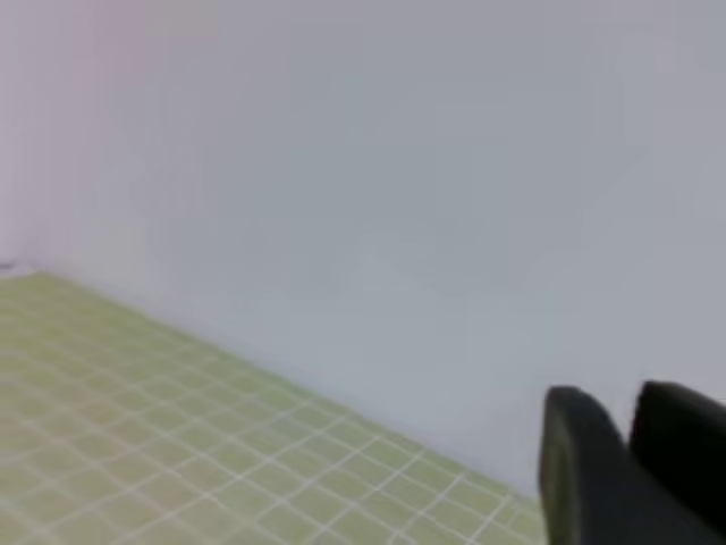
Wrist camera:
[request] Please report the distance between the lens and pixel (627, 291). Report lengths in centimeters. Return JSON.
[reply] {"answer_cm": 59.1}
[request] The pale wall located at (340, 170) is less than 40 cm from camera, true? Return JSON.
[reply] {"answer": false}
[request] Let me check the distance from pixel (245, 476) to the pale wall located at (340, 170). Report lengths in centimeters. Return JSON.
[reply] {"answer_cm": 31.8}
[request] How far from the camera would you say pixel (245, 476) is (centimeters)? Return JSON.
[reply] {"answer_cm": 60.6}
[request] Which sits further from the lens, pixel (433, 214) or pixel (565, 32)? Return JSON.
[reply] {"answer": "pixel (433, 214)"}
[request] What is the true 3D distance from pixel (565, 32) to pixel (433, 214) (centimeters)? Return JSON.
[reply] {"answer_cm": 19.5}
